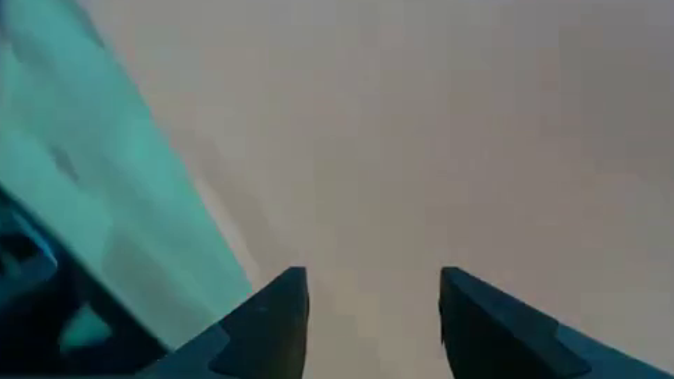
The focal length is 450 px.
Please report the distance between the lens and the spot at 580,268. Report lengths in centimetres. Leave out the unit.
15
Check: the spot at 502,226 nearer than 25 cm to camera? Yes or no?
Yes
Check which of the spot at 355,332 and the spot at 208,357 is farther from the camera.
spot at 355,332
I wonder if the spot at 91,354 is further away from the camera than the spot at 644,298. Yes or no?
Yes
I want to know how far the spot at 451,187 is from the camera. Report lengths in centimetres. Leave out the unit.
16
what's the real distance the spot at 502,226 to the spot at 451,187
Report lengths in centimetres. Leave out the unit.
2
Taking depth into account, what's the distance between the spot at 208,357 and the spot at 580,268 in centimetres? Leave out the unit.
14
